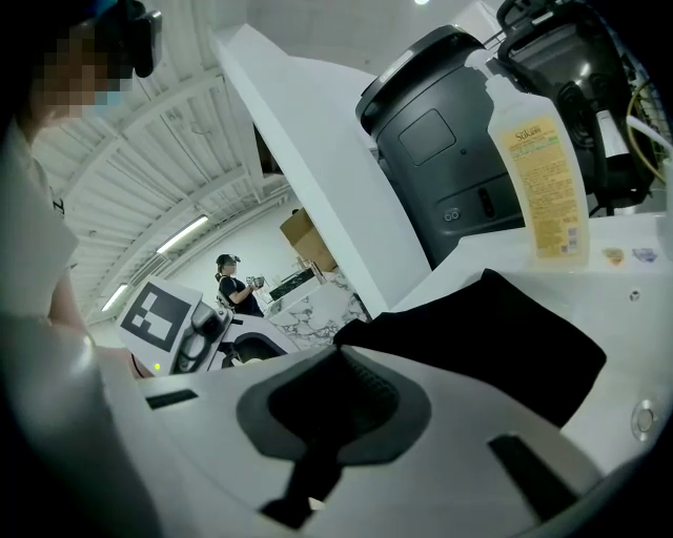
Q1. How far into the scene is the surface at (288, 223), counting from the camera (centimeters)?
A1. About 147.3cm.

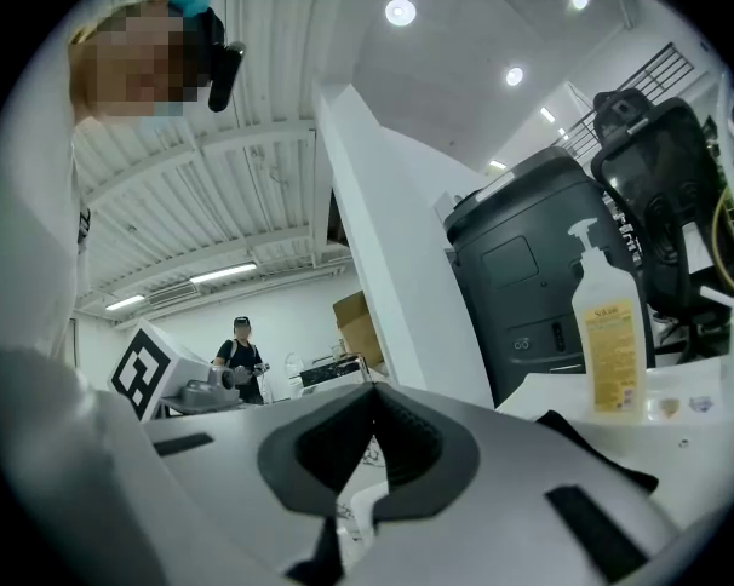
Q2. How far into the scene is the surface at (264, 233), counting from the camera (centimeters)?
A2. About 264.4cm.

